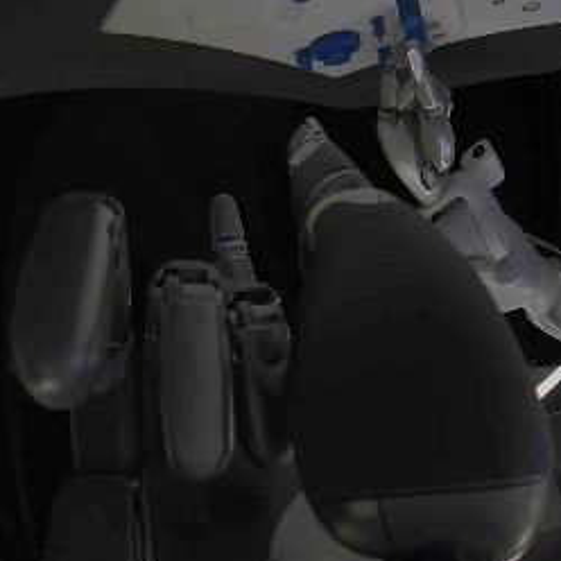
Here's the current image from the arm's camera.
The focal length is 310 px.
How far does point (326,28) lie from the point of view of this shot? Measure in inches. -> 11in
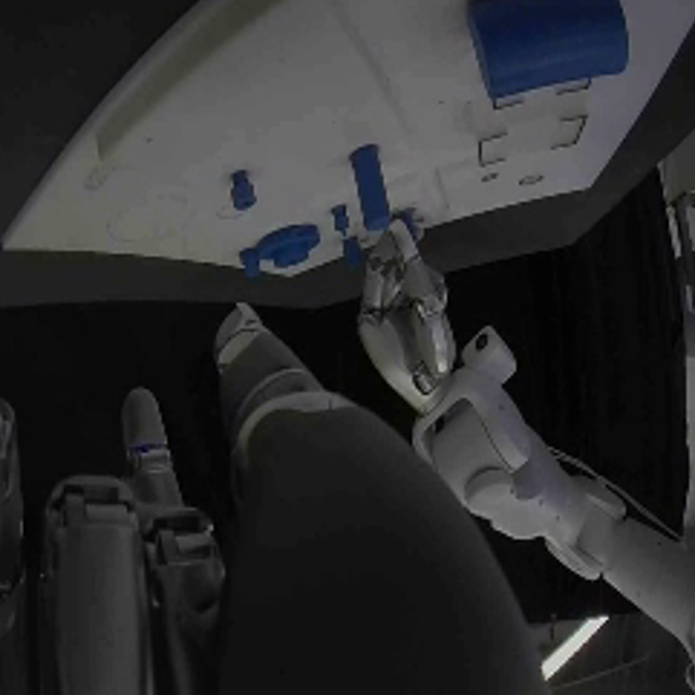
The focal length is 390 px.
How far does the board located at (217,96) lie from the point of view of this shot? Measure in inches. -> 6in
